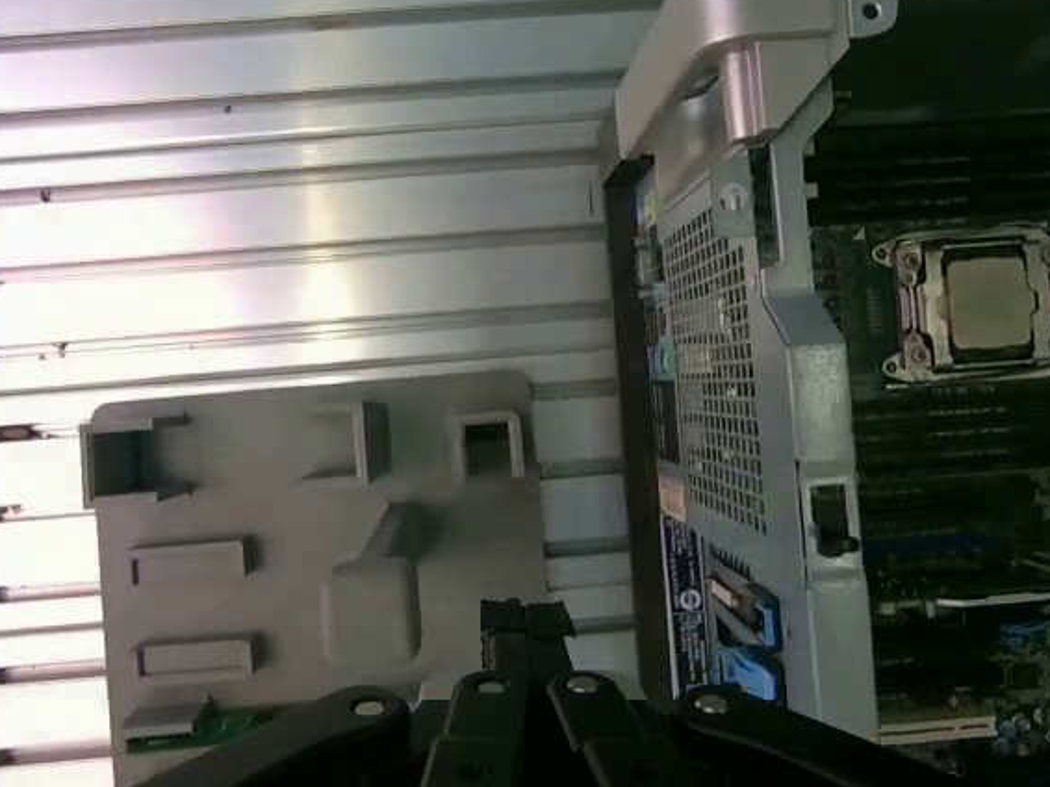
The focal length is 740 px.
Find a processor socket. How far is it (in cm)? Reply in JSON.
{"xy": [982, 292], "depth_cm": 35.3}
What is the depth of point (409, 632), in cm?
22.3
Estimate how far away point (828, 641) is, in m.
0.202
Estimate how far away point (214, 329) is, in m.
0.370
